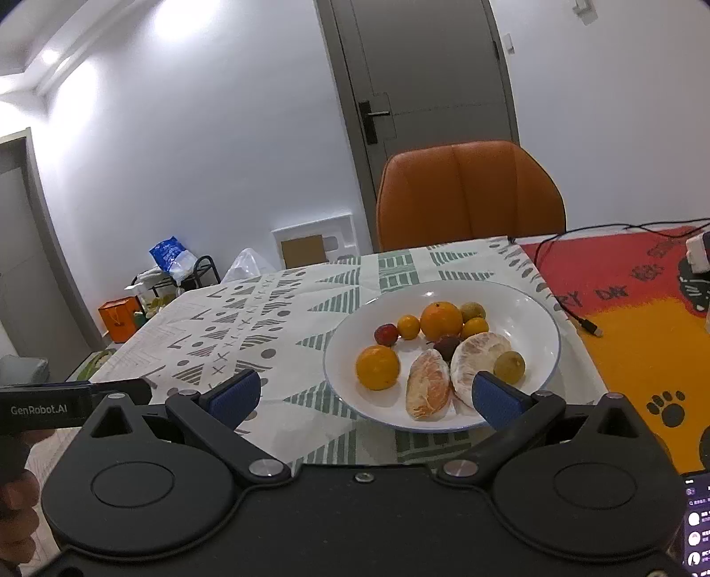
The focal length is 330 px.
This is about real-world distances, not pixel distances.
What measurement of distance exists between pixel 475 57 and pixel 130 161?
2.186 meters

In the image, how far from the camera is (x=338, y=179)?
1.690 meters

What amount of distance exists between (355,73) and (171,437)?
1.778 metres

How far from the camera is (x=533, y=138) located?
1324 millimetres

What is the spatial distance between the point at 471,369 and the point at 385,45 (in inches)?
67.37

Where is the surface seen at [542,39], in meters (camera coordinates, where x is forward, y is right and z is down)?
(0.866, 0.701, -0.996)

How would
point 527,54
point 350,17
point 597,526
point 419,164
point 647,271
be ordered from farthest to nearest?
point 350,17, point 527,54, point 419,164, point 647,271, point 597,526

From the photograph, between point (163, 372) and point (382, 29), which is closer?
point (163, 372)

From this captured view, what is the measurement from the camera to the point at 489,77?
53.56 inches

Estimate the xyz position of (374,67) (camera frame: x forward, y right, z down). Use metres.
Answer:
(1.400, 0.050, -1.149)

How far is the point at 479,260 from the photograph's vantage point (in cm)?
47.3

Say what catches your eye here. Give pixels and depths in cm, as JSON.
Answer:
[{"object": "orange chair", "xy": [470, 195], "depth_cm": 78.4}]

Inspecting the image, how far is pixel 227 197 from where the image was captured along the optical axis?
1.771 m

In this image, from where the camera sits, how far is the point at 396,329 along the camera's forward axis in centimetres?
33.0

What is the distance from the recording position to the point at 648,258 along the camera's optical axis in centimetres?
37.6

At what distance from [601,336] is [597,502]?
0.315 m

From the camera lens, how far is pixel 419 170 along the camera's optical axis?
762 mm
